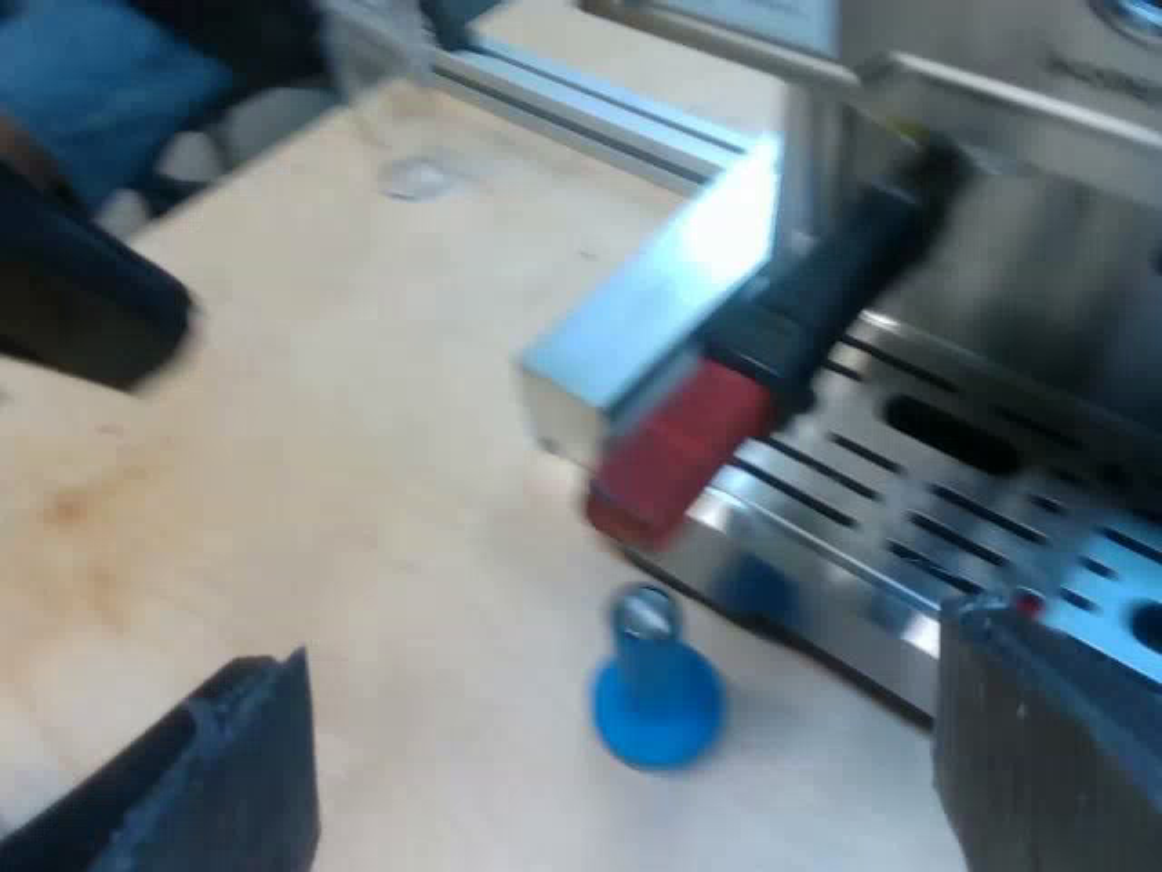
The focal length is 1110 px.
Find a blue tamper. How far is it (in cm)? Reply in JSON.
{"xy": [656, 694], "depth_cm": 38.8}
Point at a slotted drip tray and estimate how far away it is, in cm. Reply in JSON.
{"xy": [934, 480], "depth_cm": 40.7}
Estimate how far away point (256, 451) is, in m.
0.527
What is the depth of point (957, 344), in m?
0.445
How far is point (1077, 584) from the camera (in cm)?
37.4
